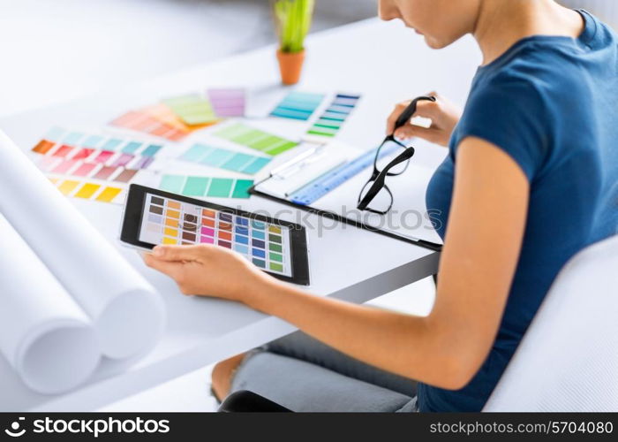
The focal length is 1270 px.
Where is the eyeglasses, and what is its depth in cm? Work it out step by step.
Position in the image: (388, 166)
Edges: (369, 211), (419, 96)
Apparent size = sqrt((419 - 369)^2 + (211 - 96)^2) = 125 px
True size ≈ 14.6 cm
Distance from the camera = focal length * true size / apparent size = 1270 * 14.6 / 125 = 148.3 cm
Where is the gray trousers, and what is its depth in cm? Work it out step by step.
Position in the image: (321, 379)
Edges: (240, 365), (415, 397)
Apparent size = sqrt((415 - 240)^2 + (397 - 365)^2) = 178 px
True size ≈ 20.9 cm
Distance from the camera = focal length * true size / apparent size = 1270 * 20.9 / 178 = 149.1 cm
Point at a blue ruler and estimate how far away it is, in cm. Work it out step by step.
Position in the image: (337, 177)
Edges: (291, 201), (395, 144)
Apparent size = sqrt((395 - 291)^2 + (201 - 144)^2) = 119 px
True size ≈ 14.0 cm
Distance from the camera = focal length * true size / apparent size = 1270 * 14.0 / 119 = 149.4 cm
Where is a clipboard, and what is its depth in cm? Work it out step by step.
Position in the image: (344, 181)
Edges: (268, 174), (424, 201)
Apparent size = sqrt((424 - 268)^2 + (201 - 174)^2) = 158 px
True size ≈ 18.5 cm
Distance from the camera = focal length * true size / apparent size = 1270 * 18.5 / 158 = 148.7 cm
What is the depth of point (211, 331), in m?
1.252
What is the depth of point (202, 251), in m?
1.280
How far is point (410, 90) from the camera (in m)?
1.733
